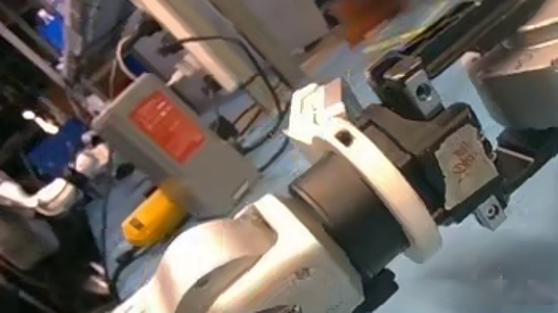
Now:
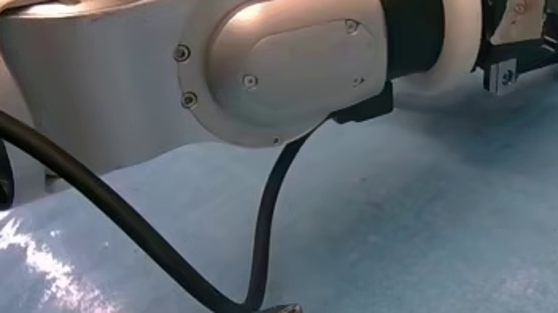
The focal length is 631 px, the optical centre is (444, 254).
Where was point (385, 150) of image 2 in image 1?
[546, 246]
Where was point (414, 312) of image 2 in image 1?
out of view
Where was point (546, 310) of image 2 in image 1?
out of view
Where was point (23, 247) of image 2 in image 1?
out of view
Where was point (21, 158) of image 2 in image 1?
out of view
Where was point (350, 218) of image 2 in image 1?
out of view
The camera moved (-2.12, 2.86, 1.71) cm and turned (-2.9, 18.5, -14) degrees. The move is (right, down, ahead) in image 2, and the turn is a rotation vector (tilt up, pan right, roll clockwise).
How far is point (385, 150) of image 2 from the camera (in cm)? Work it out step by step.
Match in image 1: (546, 246)
Lens distortion: small
Corrected for the turn = (546, 246) rotated by (2.9, -18.5, 14) degrees = (345, 214)
Disparity in y = 214 - 150 = 64 px
Pixels from centre = 214 - 254 = -40 px
Depth = (focal length · move down - pixels from centre · move ahead) / disparity = (631 · 2.86 - (-40) · 1.71) / 64 = (1804.66 - (-68.4)) / 64 = 1873.06 / 64 = 29.3 cm
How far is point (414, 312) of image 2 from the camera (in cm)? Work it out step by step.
Match in image 1: out of view, so can't triangulate
Estimated depth ≈ 20.8 cm
